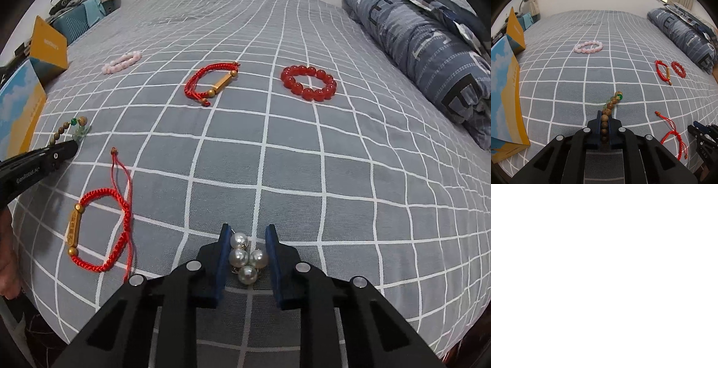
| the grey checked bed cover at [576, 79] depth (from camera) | 0.146 m |
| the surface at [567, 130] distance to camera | 0.101 m |
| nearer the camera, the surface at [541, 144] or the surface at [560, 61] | the surface at [541, 144] |
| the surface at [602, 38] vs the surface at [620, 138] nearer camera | the surface at [620, 138] |
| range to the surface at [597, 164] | 0.079 m |
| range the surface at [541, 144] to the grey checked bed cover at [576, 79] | 0.121 m |
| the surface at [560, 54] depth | 0.189 m |
